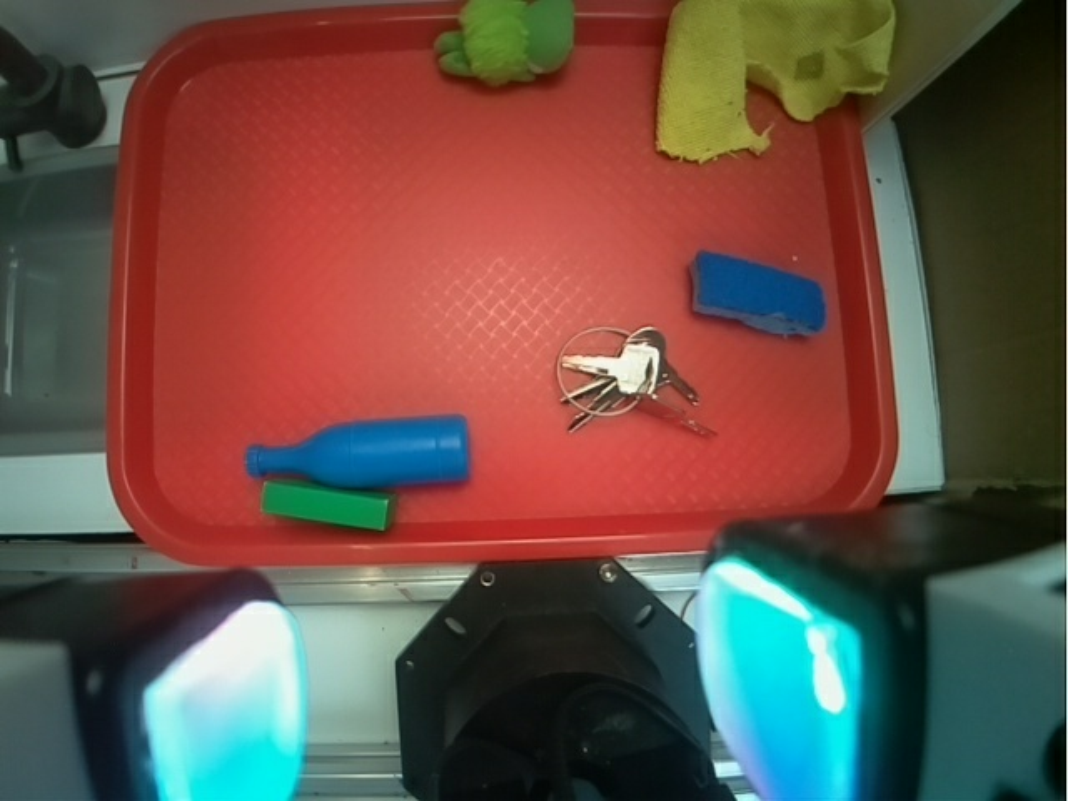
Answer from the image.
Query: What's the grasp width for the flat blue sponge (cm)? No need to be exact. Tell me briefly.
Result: 3 cm, roughly.
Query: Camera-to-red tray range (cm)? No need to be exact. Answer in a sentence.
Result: I'd estimate 28 cm.
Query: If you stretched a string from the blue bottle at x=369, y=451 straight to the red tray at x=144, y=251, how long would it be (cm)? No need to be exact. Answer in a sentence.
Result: The distance is about 17 cm.
